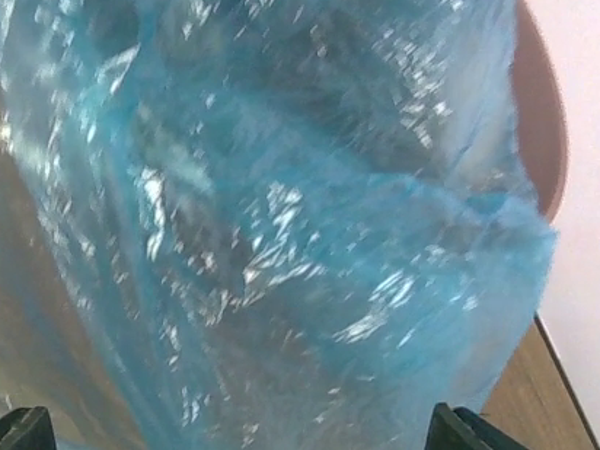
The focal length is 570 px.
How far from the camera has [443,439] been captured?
91mm

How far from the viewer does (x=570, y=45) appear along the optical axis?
640 millimetres

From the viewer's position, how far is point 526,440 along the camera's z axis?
58.0cm

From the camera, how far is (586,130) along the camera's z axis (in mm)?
642

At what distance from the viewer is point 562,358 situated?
2.286ft

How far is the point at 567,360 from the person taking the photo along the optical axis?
27.29 inches
